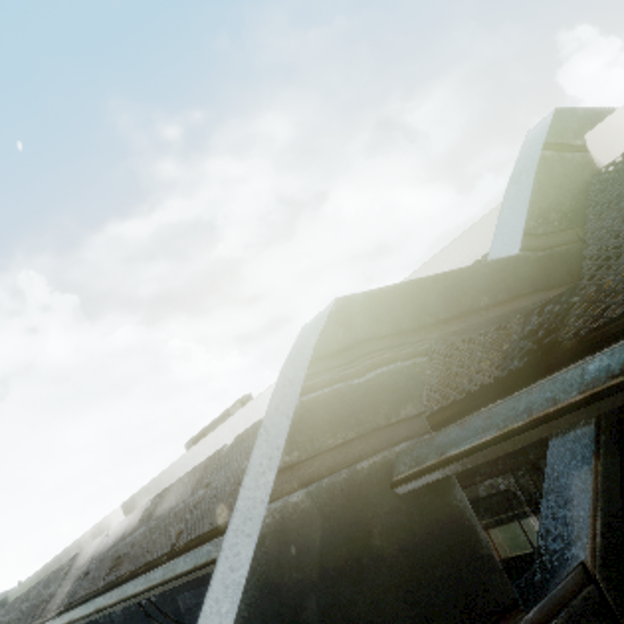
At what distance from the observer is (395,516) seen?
142 centimetres

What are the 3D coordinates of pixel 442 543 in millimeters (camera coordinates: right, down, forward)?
(288, 507, 1450)

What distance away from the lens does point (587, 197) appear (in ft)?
8.68

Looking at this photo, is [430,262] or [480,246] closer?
[480,246]

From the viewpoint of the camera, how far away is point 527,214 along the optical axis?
232 cm

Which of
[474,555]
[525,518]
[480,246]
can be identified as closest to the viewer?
[474,555]

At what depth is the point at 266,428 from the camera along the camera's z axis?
1.50m

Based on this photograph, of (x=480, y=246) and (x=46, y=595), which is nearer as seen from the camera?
(x=480, y=246)

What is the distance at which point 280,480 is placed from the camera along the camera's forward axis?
131 centimetres

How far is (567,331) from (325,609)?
4.53ft

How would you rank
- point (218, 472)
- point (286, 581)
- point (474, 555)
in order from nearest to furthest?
point (286, 581), point (474, 555), point (218, 472)

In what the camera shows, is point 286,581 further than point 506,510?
No

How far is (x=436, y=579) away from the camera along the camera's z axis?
1400 mm

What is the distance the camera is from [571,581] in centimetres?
160

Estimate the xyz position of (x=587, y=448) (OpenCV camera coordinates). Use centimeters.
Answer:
(81, 39, 190)

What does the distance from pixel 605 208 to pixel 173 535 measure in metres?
4.08

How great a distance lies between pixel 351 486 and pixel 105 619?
61.2 ft

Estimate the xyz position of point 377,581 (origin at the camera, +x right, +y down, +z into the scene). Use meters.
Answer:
(0.13, 0.54, 1.32)

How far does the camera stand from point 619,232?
2.31 m

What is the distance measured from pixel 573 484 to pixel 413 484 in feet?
2.35

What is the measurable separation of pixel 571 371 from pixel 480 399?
4.15ft

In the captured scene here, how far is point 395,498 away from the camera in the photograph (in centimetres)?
144

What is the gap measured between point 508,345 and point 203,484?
355cm
